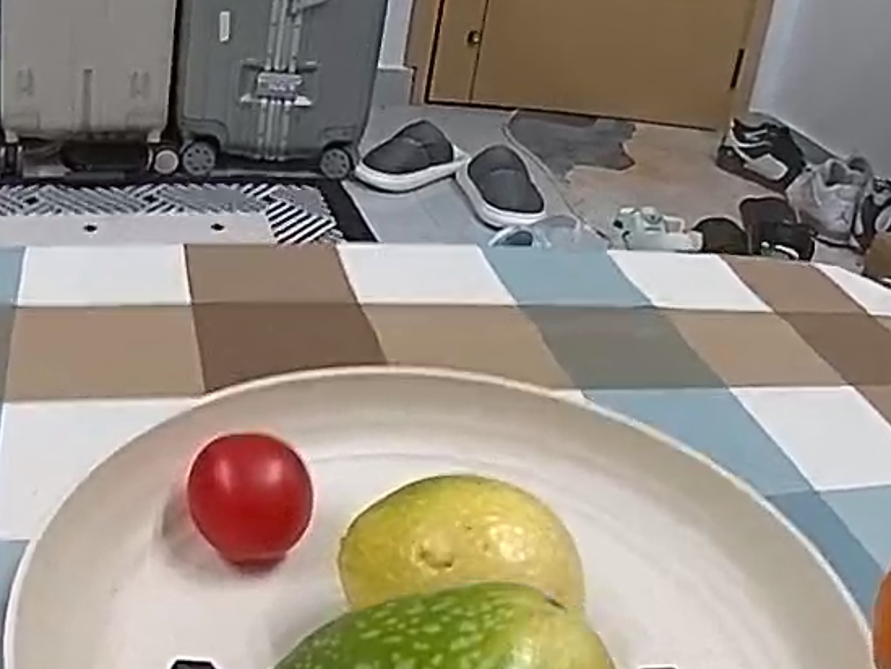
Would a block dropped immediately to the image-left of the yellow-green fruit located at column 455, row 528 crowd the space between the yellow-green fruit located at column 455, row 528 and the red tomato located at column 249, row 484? Yes
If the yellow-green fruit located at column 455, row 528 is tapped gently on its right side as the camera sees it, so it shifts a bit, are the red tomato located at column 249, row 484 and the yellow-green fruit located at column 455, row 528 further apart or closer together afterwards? Closer together
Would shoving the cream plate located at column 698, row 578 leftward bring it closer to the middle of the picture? Yes
